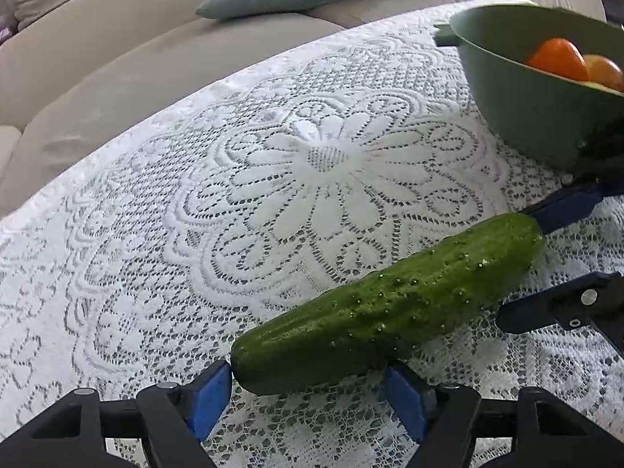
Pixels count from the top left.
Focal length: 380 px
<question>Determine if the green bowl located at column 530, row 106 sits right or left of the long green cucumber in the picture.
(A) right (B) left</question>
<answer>A</answer>
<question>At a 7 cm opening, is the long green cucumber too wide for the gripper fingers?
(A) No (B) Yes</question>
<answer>A</answer>
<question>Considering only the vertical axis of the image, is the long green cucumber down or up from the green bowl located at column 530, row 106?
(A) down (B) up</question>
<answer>A</answer>
